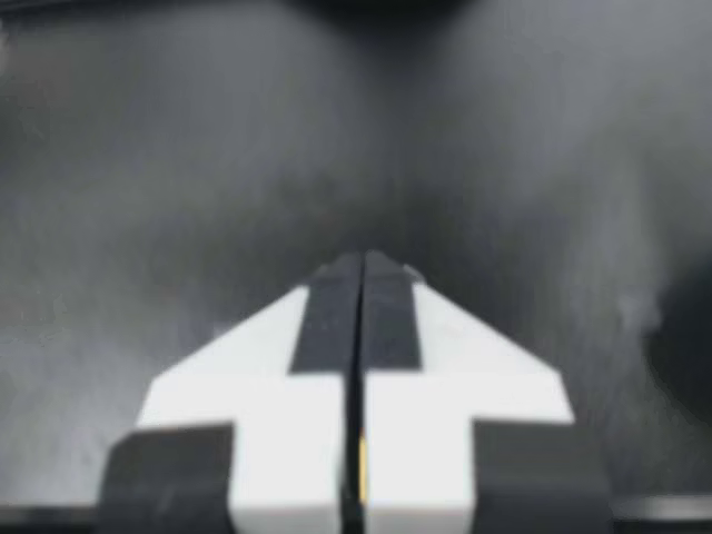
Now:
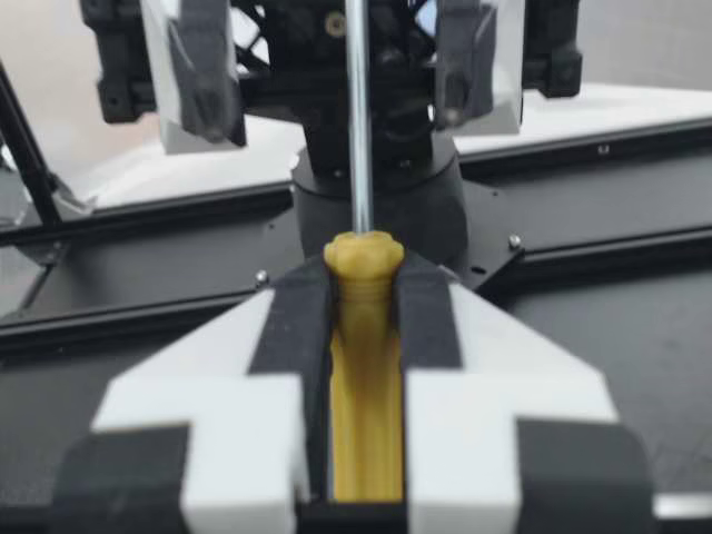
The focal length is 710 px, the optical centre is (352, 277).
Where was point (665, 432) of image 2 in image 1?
[633, 61]
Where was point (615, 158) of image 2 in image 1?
out of view
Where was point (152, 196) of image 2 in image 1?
out of view
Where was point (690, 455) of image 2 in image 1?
[650, 81]
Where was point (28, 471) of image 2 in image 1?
[62, 95]
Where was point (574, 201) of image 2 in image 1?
out of view
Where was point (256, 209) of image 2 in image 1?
out of view
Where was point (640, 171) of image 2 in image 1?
out of view
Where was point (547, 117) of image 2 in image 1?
out of view
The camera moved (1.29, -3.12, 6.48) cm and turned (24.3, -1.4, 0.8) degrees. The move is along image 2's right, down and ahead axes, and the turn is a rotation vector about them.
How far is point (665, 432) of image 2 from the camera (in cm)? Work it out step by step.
Same point in image 1: (633, 61)
Lens distortion: small
Without the rotation = (633, 61) rotated by (-24.3, 1.4, -0.8) degrees = (642, 364)
Shift in y = 364 − 432 = -68 px
Pixels from centre = 364 − 277 = 87 px
Depth = (focal length × move down − pixels from centre × move ahead) ÷ shift = (710 × (-3.12) − 87 × 6.48) ÷ (-68) = (-2215.2 − 563.76) ÷ (-68) = -2778.96 ÷ (-68) = 40.9 cm
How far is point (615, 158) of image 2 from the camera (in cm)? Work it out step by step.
Same point in image 1: out of view, so can't triangulate
Estimated depth ≈ 67.3 cm
